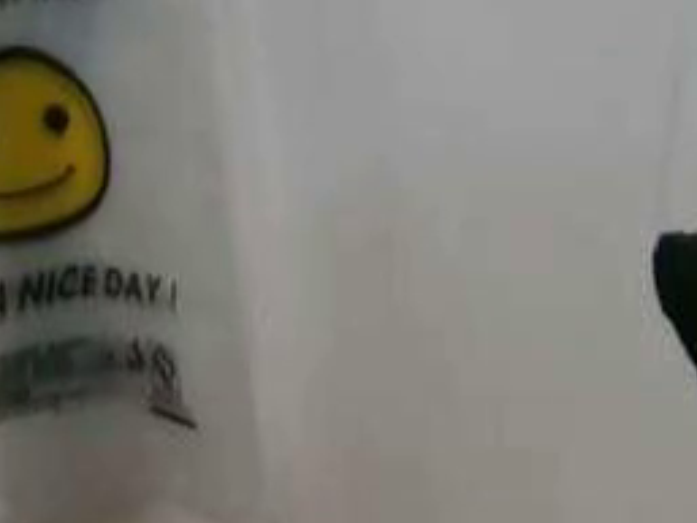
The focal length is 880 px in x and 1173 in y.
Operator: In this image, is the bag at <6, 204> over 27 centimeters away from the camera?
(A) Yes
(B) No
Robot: (A)
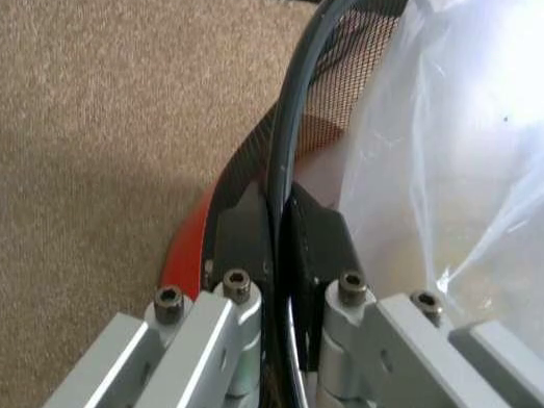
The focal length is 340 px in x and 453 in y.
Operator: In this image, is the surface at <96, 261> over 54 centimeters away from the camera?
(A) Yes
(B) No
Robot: (B)
